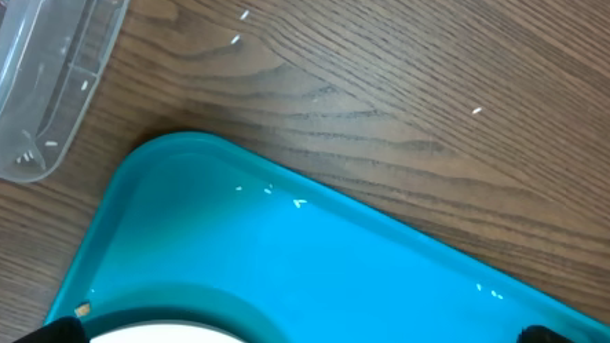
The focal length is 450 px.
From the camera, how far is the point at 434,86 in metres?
0.291

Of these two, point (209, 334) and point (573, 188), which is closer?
point (209, 334)

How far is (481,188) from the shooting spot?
0.312 meters

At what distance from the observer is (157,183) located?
10.58 inches

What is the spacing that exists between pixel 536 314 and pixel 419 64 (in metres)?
0.213

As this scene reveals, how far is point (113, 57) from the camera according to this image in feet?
0.832

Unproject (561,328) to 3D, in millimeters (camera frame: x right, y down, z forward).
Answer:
(201, 123, 346)

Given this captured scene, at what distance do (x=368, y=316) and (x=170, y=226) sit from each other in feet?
0.493

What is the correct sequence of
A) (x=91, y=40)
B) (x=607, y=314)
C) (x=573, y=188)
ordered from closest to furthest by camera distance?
(x=91, y=40), (x=573, y=188), (x=607, y=314)

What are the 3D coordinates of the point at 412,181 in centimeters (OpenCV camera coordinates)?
(7.2, 0.7, 30.2)

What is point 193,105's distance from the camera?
26.7 cm

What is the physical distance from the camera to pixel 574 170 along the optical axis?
32.2cm

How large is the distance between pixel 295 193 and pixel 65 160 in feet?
0.452

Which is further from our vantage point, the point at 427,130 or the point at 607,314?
the point at 607,314

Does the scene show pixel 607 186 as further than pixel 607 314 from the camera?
No

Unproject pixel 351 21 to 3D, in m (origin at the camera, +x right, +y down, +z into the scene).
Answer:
(0.028, -0.091, 0.273)

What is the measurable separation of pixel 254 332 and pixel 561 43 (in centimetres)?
28.4

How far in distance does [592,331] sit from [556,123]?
0.171m

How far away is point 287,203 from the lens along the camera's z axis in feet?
0.939

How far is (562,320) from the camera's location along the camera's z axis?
0.343m

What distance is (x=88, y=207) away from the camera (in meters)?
0.269

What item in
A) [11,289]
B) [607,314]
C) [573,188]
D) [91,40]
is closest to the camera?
[91,40]

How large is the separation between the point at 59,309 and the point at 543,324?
1.129 feet
